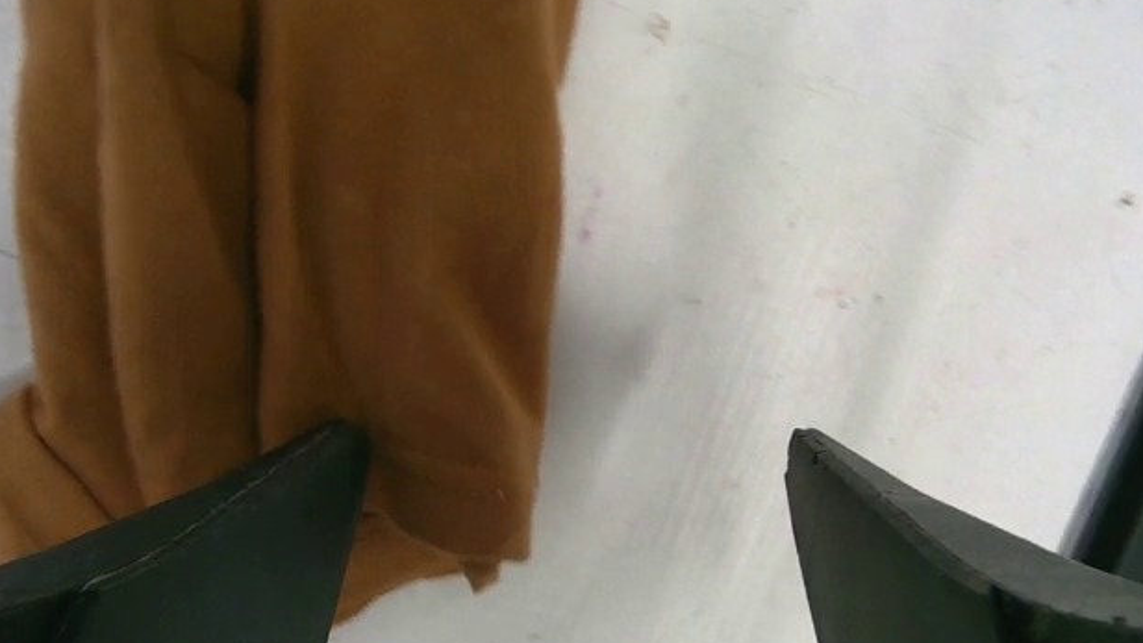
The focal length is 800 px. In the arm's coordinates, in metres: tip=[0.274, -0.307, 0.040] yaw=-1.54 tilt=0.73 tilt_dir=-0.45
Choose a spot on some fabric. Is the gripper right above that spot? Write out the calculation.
Fabric: pixel (295, 65)
Going straight down, the gripper lands at: (552, 424)
Error right in the picture ≈ -0.043 m
Error up in the picture ≈ 0.066 m
Picture right, in the arm's axes = (cos(yaw), sin(yaw)) = (cos(-1.54), sin(-1.54)) = (0.031, -1.000)
Picture up, in the arm's axes = (-sin(yaw), cos(yaw)) = (1.000, 0.031)
Move = error right × picture right + error up × picture up = -0.043 × (0.031, -1.000) + 0.066 × (1.000, 0.031) = (0.065, 0.045) m
Target = tip + move = (0.274, -0.307) + (0.065, 0.045) = (0.339, -0.262) m
Length of the move = √(0.065² + 0.045²) = 0.079 m
Lined up (within 0.02 m)? 0.079 ≥ 0.02, so no
